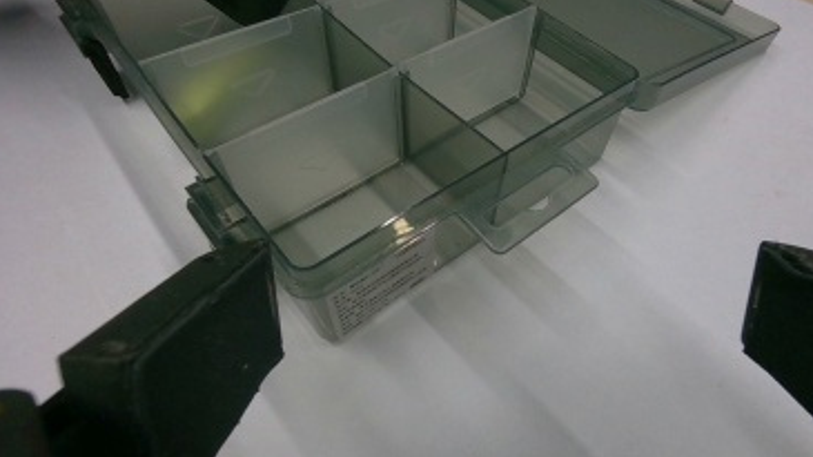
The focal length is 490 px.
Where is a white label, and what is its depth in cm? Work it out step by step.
Position in the image: (370, 293)
Edges: (332, 318), (432, 251)
Apparent size = √((432 - 332)² + (318 - 251)²) = 120 px
Real size ≈ 3.3 cm
Distance from the camera = focal length × real size / apparent size = 490 × 3.3 / 120 = 13.5 cm
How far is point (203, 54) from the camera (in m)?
0.158
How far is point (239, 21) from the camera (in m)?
0.191
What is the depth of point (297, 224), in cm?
16.5
